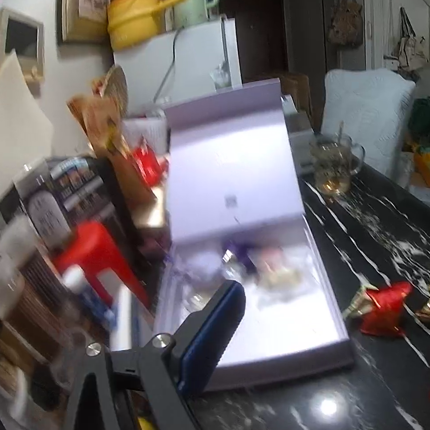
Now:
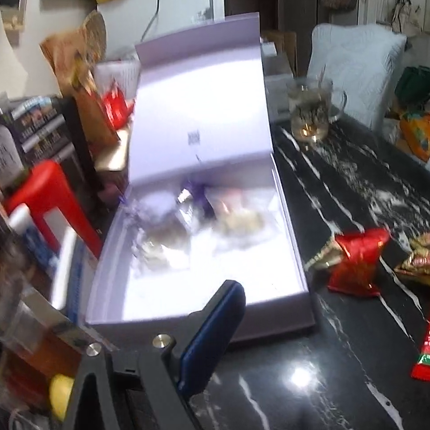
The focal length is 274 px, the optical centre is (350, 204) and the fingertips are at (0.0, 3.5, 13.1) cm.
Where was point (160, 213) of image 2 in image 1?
[209, 273]
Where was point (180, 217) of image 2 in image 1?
[226, 275]
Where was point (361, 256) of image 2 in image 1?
[388, 305]
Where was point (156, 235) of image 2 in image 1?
[205, 291]
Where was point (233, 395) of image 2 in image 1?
[286, 422]
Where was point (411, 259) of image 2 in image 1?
[429, 305]
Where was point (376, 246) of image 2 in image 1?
[400, 297]
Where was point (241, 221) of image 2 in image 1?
[282, 279]
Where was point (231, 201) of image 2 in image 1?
[272, 260]
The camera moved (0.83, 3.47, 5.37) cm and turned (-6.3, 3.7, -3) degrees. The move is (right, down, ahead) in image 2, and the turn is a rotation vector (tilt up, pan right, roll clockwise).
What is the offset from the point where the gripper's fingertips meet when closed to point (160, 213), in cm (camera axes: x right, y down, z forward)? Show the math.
In image 1: (209, 273)
Lens distortion: too large to triangulate
Estimated depth ≈ 25.8 cm
Right of the camera ≈ -21.7 cm
Down from the camera ≈ 1.0 cm
From the fingertips = (right, down, depth) − fingertips = (-21.7, 1.0, 25.8) − (0.0, 3.5, 13.1) = (-21.7, -2.5, 12.7) cm
Between the fingers? no
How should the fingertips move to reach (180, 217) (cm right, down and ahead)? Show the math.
In image 1: (226, 275)
Lens distortion: too large to triangulate
Estimated depth ≈ 28.1 cm
Right of the camera ≈ -20.2 cm
Down from the camera ≈ 1.5 cm
From the fingertips = (right, down, depth) − fingertips = (-20.2, 1.5, 28.1) − (0.0, 3.5, 13.1) = (-20.2, -2.0, 15.0) cm
Between the fingers? no
